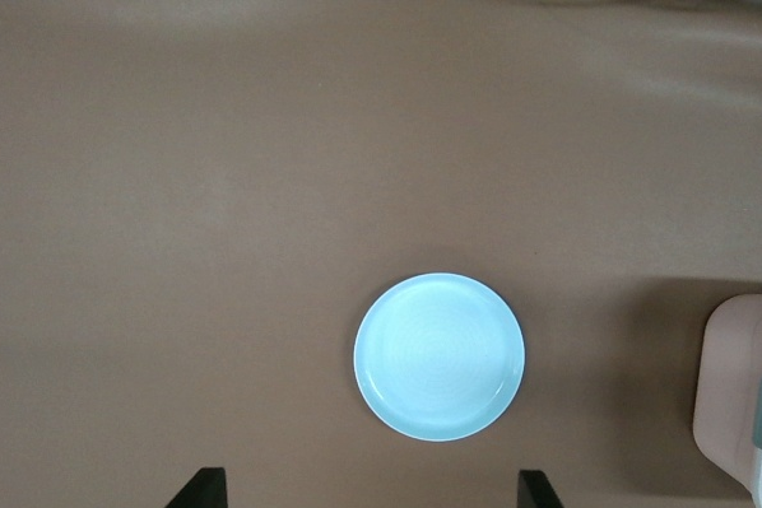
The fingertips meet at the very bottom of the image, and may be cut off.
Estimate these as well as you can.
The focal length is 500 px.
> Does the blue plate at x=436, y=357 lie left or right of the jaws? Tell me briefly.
Right, no doubt.
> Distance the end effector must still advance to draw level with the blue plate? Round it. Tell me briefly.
I'd say 39 centimetres.
